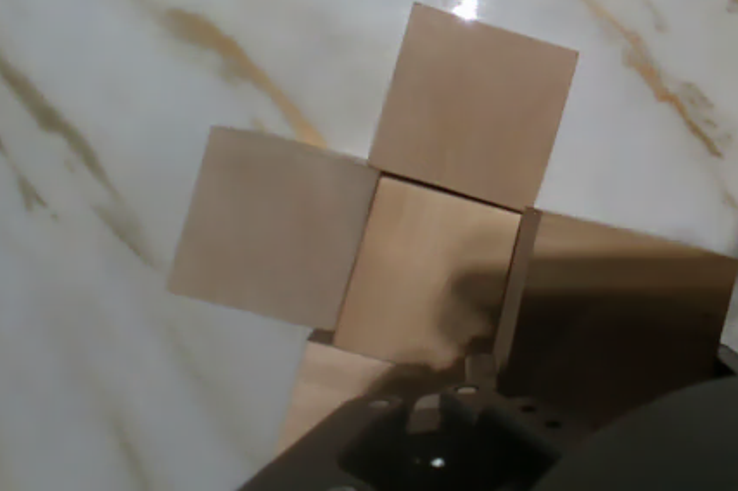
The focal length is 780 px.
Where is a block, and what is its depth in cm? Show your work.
Location: (476, 101)
Endpoints: (391, 84), (556, 133)
Apparent size = sqrt((556 - 391)**2 + (133 - 84)**2) = 172 px
True size ~ 5.7 cm
Distance = focal length * true size / apparent size = 780 * 5.7 / 172 = 25.8 cm
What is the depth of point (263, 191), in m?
0.261
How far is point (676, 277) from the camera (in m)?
0.188
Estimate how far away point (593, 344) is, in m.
0.188
